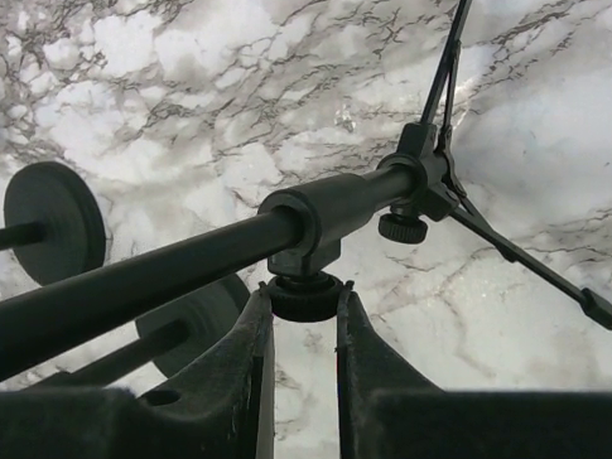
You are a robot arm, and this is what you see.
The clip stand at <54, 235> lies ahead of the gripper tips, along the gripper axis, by 178 mm.
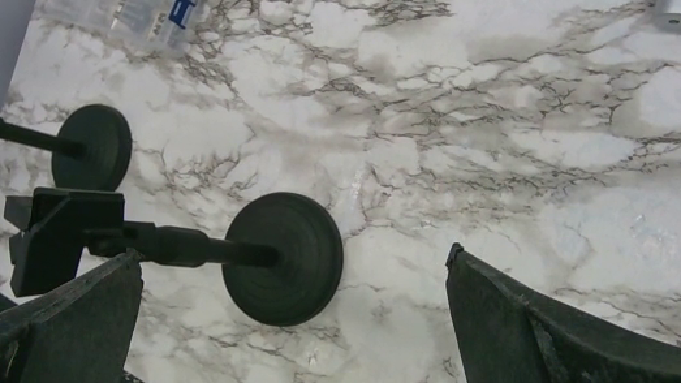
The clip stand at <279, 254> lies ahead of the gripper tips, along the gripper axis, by 149 mm.
